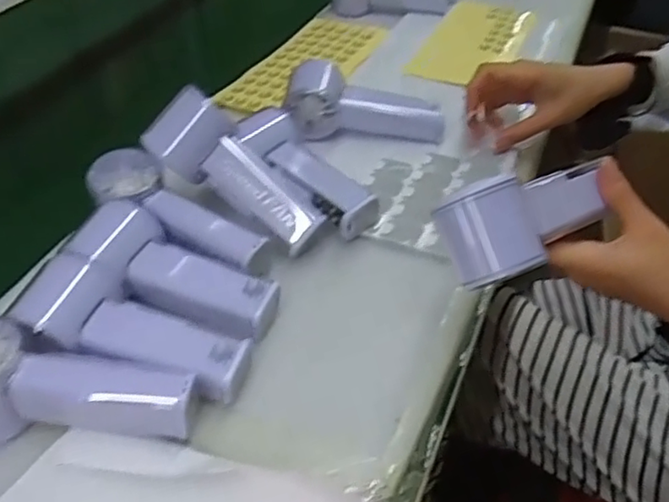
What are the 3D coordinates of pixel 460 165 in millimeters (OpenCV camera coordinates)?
(115, -78, 577)

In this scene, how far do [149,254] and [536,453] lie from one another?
46.9 cm

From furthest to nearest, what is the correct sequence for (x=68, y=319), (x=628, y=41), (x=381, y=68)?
(x=628, y=41) → (x=381, y=68) → (x=68, y=319)

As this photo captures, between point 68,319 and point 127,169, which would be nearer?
point 68,319

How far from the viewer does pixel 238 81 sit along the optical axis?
0.695m

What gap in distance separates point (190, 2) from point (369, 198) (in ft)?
3.277

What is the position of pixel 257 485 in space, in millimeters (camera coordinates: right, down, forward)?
(-45, 135, 366)

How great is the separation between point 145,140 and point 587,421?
477 mm

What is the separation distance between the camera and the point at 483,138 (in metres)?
0.605

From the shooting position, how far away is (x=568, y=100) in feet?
1.785

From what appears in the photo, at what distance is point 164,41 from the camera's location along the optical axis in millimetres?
1330

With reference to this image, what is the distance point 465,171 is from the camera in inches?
22.51

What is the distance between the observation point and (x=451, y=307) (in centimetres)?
45.6

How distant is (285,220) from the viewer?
481 mm

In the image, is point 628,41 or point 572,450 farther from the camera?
point 628,41

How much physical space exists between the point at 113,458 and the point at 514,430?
0.455 m

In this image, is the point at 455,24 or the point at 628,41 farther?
the point at 628,41

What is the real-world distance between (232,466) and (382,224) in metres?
0.235

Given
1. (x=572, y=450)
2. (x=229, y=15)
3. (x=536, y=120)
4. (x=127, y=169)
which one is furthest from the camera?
(x=229, y=15)

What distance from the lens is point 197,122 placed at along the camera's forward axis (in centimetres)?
49.1

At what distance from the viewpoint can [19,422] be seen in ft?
1.220

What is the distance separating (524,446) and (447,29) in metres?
0.492

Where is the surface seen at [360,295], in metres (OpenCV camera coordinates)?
(0.019, 0.033, 0.477)
